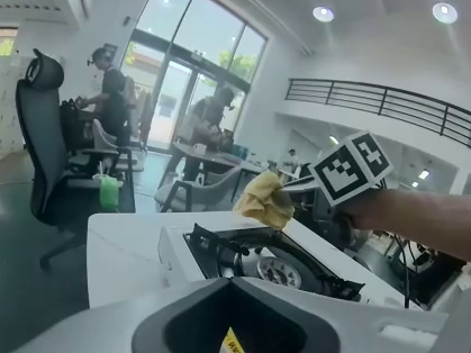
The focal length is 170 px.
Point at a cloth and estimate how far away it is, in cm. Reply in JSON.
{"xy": [265, 197], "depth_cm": 32.9}
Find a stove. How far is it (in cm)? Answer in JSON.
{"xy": [261, 261], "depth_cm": 24.6}
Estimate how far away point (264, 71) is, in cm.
420.2
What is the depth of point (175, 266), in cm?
20.9
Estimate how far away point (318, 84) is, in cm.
398.3
